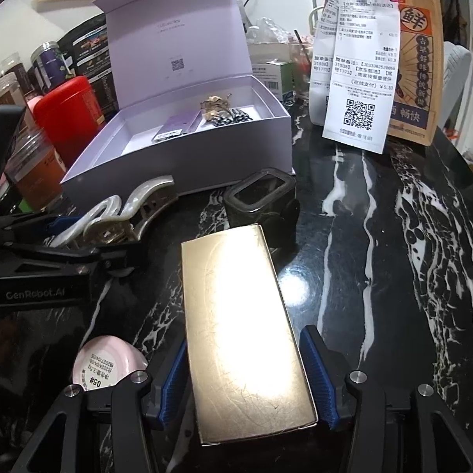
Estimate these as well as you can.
How wide does the gold rectangular box at (242,332) measure?
4.3 cm
Tell me the distance between the gold rectangular box at (242,332) and the lilac box at (191,164).
15.2 cm
Which is further off, the pink round compact at (109,363) or the lilac box at (191,164)?
the lilac box
What's the distance from my viewpoint to the gold rectangular box at (242,332)?
9.4 cm
